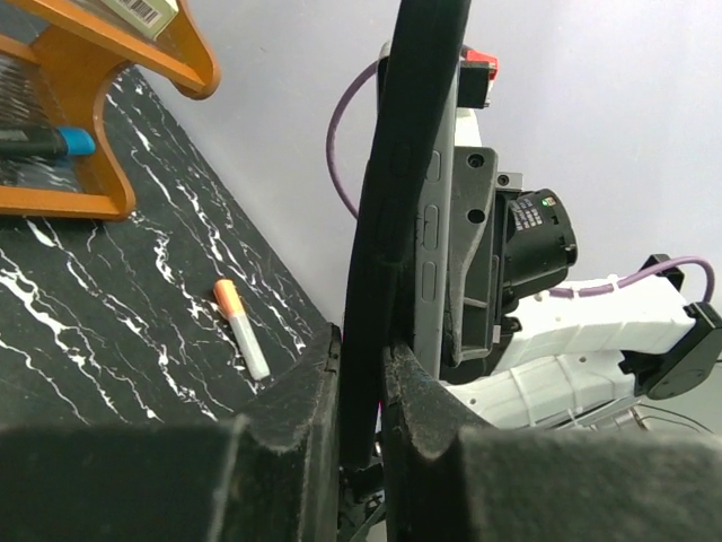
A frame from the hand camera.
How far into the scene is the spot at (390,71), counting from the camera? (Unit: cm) The spot at (390,71) sits about 9.2 centimeters away.
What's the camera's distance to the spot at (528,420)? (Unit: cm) Maybe 49.6 centimeters.
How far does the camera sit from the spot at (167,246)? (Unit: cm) The depth is 52.2 centimeters.
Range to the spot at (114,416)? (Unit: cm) Approximately 35.8 centimeters.
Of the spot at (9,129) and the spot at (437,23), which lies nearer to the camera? The spot at (437,23) is closer.
